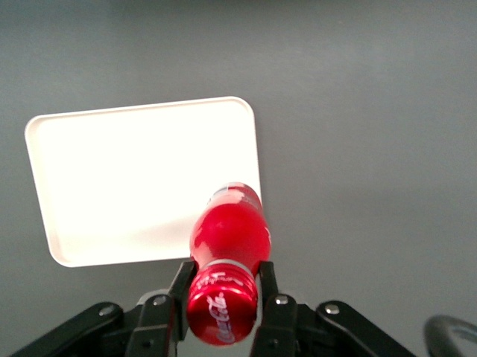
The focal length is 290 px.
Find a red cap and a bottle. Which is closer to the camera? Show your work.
Red cap: at (222, 293), depth ≈ 10.8 cm
Bottle: at (231, 242), depth ≈ 14.6 cm
Compare the depths: 10.8 < 14.6
Answer: red cap
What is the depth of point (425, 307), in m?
0.538
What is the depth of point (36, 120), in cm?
47.4
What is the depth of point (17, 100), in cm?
47.0
